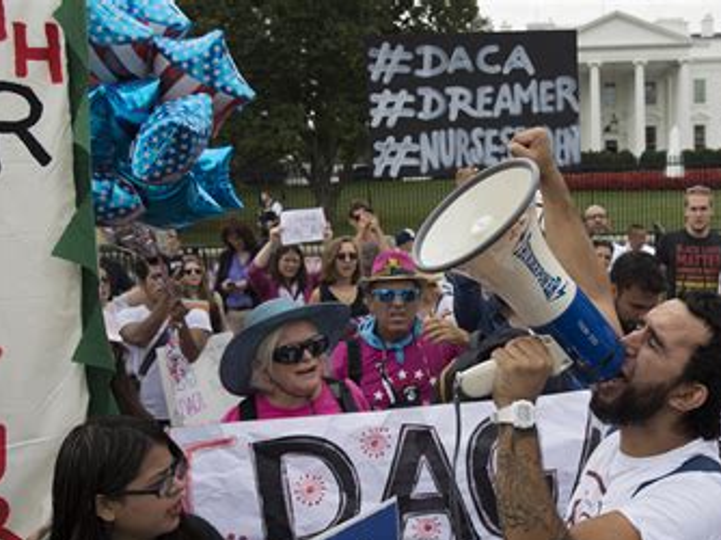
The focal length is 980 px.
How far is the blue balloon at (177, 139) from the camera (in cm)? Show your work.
Endpoints: (207, 94), (138, 181)
Real size ≈ 33.7 cm
Apparent size = √((207 - 138)² + (181 - 94)²) = 111 px
Distance from the camera = focal length · real size / apparent size = 980 · 33.7 / 111 = 297.5 cm
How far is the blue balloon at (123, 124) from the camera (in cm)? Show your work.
Endpoints: (119, 82), (119, 172)
Real size ≈ 29.0 cm
Apparent size = 172 - 82 = 90 px
Distance from the camera = focal length · real size / apparent size = 980 · 29.0 / 90 = 315.8 cm
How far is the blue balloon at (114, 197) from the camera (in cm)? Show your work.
Endpoints: (92, 201), (143, 201)
Real size ≈ 16.4 cm
Apparent size = 143 - 92 = 51 px
Distance from the camera = focal length · real size / apparent size = 980 · 16.4 / 51 = 315.1 cm
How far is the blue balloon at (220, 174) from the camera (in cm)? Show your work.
Endpoints: (212, 147), (224, 211)
Real size ≈ 23.8 cm
Apparent size = √((224 - 212)² + (211 - 147)²) = 65 px
Distance from the camera = focal length · real size / apparent size = 980 · 23.8 / 65 = 358.8 cm
